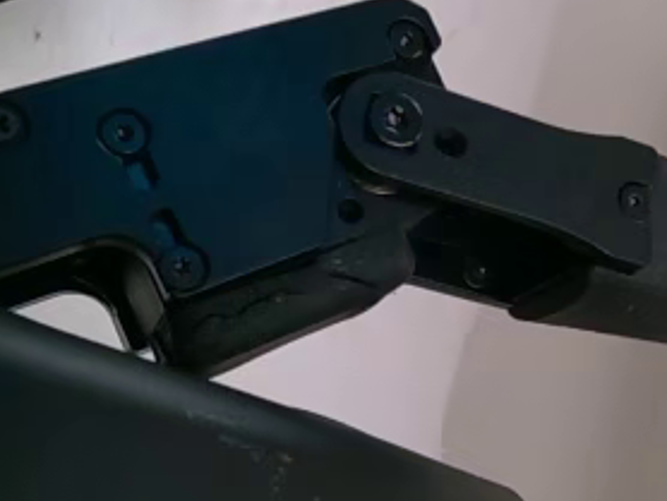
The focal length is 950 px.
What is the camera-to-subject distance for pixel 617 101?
1071 millimetres

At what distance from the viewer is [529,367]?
3.209 feet

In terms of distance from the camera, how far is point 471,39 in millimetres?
738

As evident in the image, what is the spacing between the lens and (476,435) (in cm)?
96.7

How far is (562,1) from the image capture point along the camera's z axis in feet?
3.188

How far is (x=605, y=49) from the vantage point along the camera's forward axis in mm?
1108

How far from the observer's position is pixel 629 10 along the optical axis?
3.674 ft
